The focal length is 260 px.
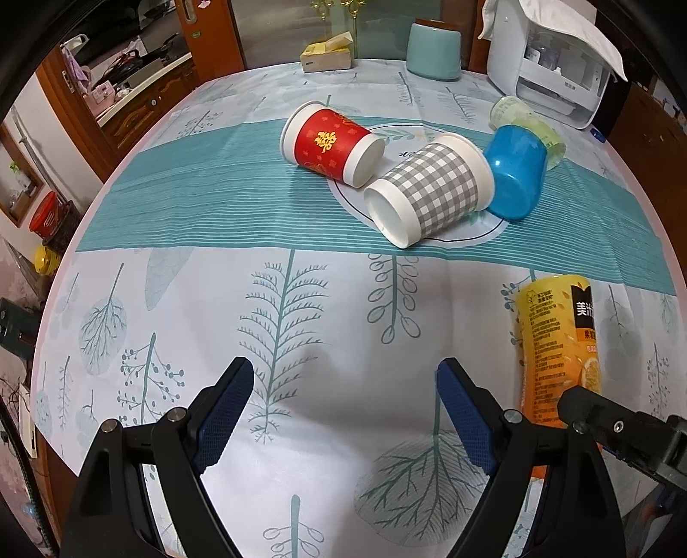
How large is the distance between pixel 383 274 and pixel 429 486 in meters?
0.153

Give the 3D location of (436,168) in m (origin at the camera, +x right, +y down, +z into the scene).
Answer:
(0.064, -0.084, 0.158)

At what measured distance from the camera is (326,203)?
0.228 meters

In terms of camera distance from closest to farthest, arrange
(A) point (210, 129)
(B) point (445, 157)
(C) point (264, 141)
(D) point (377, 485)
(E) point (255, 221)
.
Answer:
(D) point (377, 485) → (B) point (445, 157) → (E) point (255, 221) → (C) point (264, 141) → (A) point (210, 129)

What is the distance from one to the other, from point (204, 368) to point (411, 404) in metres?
0.146

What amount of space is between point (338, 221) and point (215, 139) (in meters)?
0.258

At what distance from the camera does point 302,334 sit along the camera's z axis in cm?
17.7

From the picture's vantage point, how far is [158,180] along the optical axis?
276mm

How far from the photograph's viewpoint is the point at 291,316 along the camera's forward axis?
0.182 m

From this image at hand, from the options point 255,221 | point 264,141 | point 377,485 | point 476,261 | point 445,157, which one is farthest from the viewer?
point 264,141

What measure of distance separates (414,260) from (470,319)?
0.062 m

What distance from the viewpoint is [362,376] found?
6.41 inches

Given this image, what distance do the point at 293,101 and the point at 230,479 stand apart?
0.477m

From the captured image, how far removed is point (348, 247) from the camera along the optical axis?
206 millimetres

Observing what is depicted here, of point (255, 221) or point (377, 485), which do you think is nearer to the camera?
point (377, 485)

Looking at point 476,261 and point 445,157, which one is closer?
point 445,157

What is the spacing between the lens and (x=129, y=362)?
171 millimetres

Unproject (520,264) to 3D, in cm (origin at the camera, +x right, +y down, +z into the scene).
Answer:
(15.4, -2.4, 19.1)

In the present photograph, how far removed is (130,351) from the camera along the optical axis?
17.5cm

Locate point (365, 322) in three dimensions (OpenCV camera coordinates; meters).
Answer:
(0.016, 0.021, 0.179)

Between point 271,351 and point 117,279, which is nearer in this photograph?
point 271,351

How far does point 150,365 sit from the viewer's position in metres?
0.169

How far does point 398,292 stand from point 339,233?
2.71 inches
